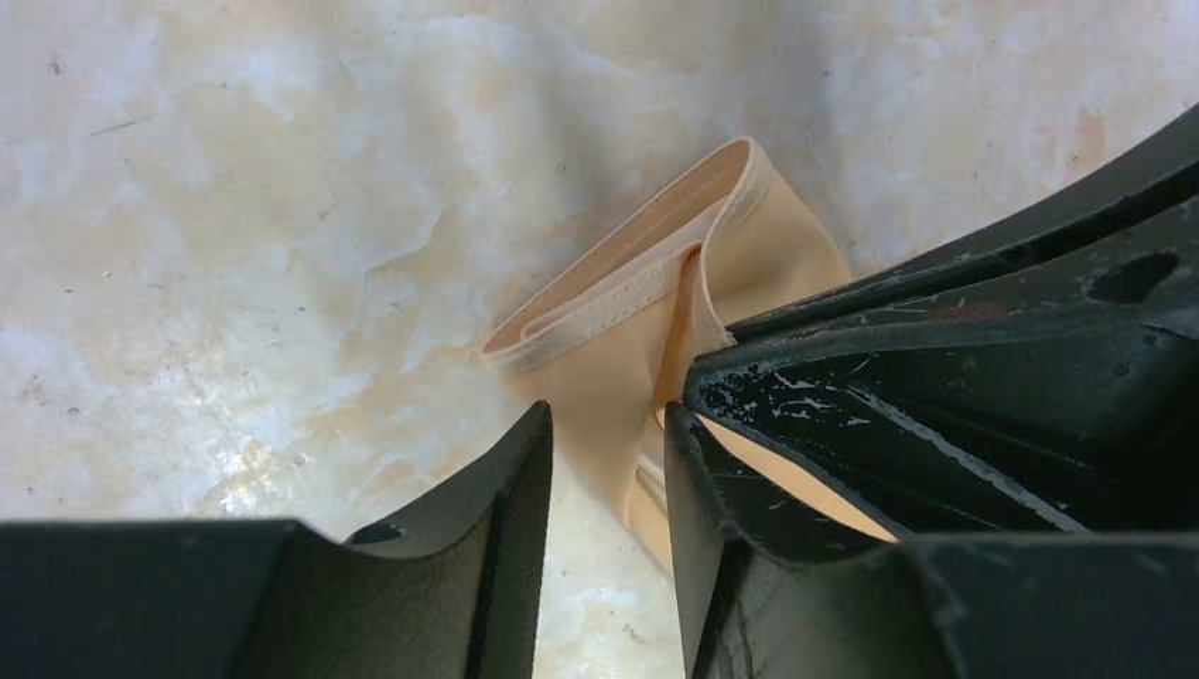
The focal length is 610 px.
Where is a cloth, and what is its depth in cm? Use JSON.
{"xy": [622, 304], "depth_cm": 14.3}
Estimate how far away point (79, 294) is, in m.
0.15
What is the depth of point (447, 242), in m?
0.16
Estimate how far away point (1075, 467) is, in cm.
9.8
